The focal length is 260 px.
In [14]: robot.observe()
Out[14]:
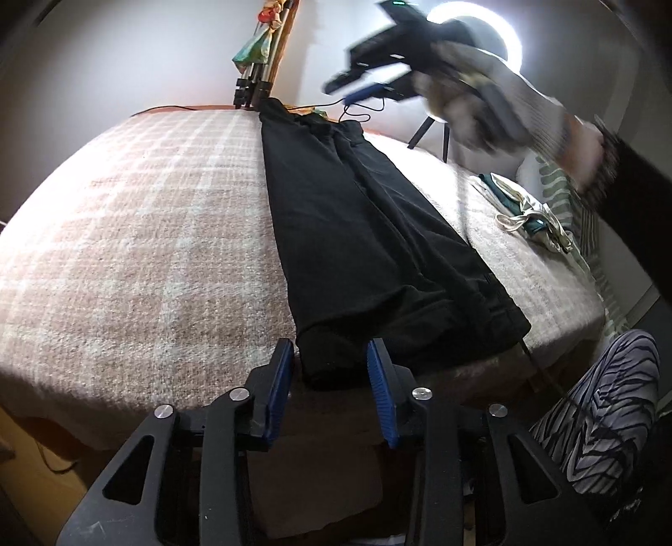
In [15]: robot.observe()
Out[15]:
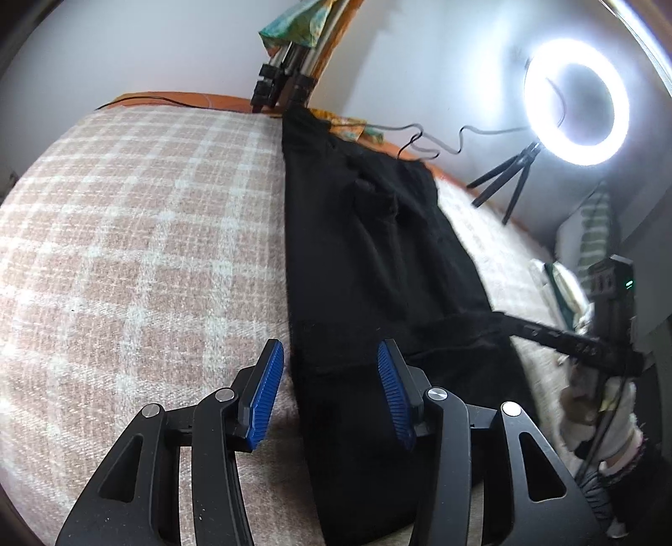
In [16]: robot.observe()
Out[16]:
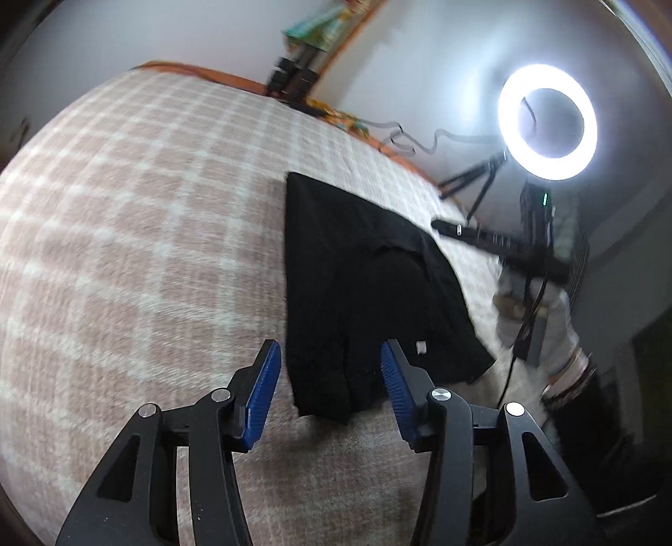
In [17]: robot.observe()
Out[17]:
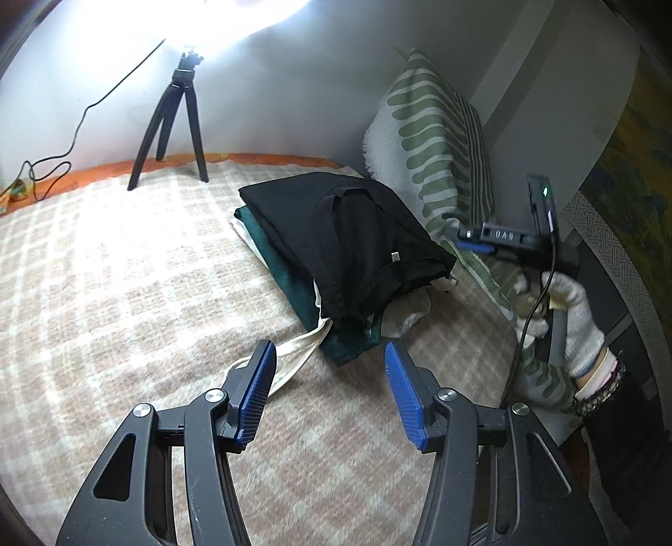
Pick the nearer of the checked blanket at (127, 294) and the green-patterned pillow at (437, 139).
the checked blanket

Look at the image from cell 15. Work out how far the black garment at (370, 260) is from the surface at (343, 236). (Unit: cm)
about 2.8 cm

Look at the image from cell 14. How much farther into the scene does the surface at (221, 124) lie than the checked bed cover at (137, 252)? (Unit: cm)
about 21.7 cm

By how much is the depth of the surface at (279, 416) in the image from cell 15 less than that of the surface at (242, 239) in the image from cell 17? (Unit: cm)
17.9 cm

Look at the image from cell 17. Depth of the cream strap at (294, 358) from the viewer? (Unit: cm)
about 19.2 cm

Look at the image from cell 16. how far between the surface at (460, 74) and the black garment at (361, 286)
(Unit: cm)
about 52.5 cm

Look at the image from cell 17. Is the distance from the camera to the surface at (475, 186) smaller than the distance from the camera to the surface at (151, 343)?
no

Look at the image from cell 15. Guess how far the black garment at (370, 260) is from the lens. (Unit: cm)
about 19.2 cm

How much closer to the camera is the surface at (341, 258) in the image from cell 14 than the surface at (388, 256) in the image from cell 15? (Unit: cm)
3.1 cm

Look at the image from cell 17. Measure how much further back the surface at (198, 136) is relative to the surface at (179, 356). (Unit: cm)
about 12.3 cm

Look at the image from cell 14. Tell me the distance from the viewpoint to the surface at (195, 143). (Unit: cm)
about 27.3 cm

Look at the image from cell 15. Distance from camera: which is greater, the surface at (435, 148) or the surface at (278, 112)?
the surface at (435, 148)

